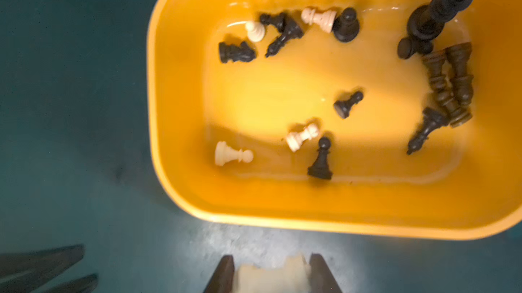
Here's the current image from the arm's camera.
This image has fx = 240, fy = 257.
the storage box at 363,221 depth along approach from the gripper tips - 0.051 m.
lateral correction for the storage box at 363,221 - Right: 0.061 m.
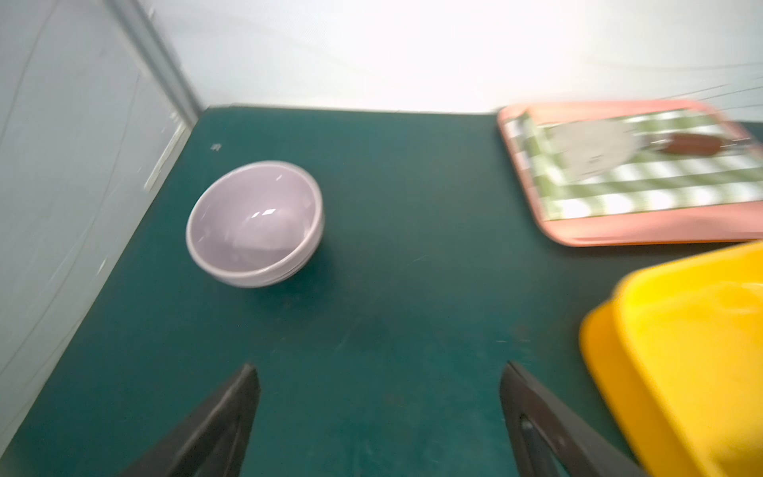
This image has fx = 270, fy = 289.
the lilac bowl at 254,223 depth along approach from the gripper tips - 0.200 m.
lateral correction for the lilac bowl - Left: 0.133 m.
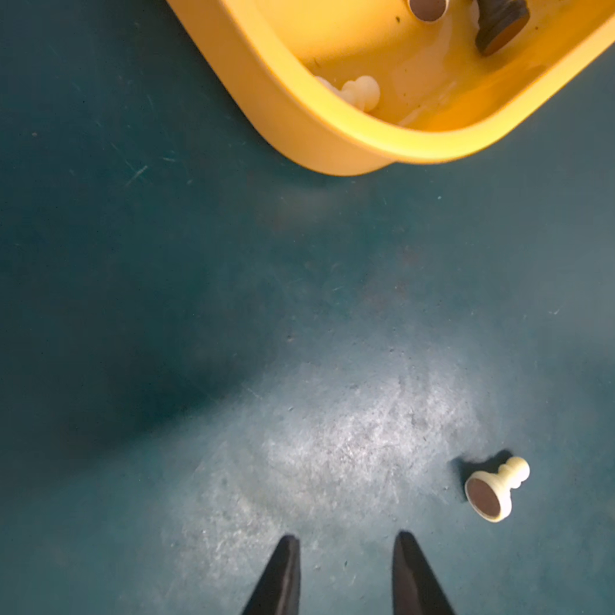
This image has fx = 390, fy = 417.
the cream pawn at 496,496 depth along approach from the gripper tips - 0.065 m.
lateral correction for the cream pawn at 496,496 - Right: 0.067 m.
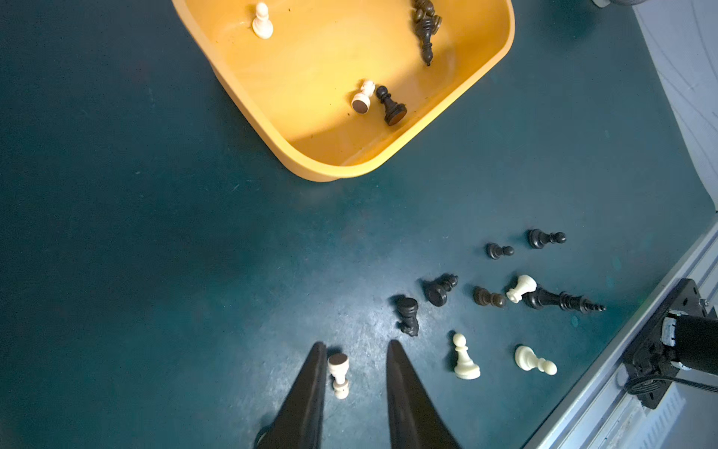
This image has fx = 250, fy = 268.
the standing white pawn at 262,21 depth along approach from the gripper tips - 0.177 m.
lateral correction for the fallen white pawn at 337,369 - Left: 0.013 m.
